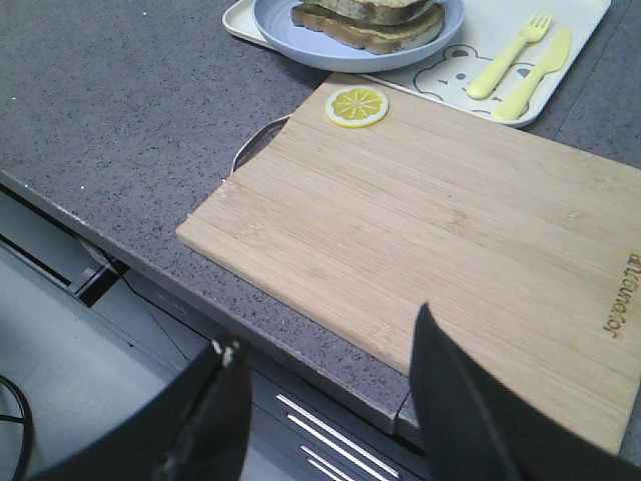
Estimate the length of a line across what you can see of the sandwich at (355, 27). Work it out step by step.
Real size ≈ 15.0 cm
Edges: (300, 27), (442, 27)
Size in the image = 442 - 300 = 142 px
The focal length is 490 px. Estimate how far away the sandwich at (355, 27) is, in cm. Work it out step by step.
Depth = focal length * real size / size in the image = 490 * 15.0 / 142 = 51.8 cm
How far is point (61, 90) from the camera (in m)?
0.550
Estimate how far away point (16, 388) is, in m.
1.231
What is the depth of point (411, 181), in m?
0.405
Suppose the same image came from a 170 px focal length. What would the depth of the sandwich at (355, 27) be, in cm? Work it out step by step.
Depth = focal length * real size / size in the image = 170 * 15.0 / 142 = 18.0 cm
